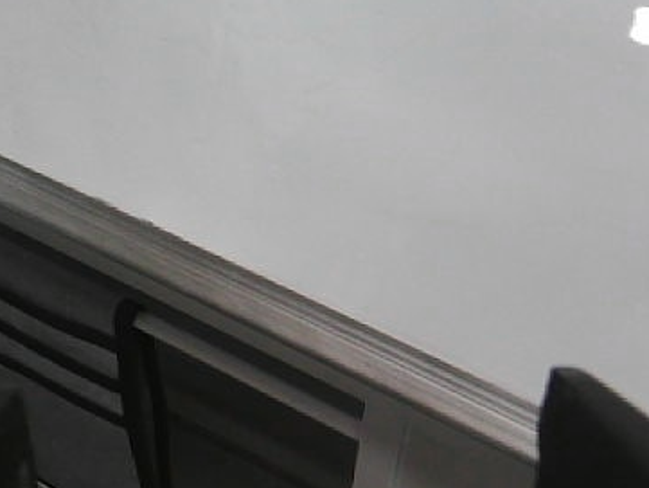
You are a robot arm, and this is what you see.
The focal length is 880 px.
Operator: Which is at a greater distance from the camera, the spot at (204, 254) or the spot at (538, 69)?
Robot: spot at (204, 254)
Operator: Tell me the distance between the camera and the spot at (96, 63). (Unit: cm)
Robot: 34.4
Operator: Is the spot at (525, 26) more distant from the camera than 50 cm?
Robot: no
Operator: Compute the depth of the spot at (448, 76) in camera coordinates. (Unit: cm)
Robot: 29.2
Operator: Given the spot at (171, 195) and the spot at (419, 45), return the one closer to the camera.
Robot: spot at (419, 45)
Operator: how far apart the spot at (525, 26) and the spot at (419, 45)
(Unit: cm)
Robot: 3.5
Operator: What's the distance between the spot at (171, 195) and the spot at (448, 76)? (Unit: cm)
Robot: 11.9
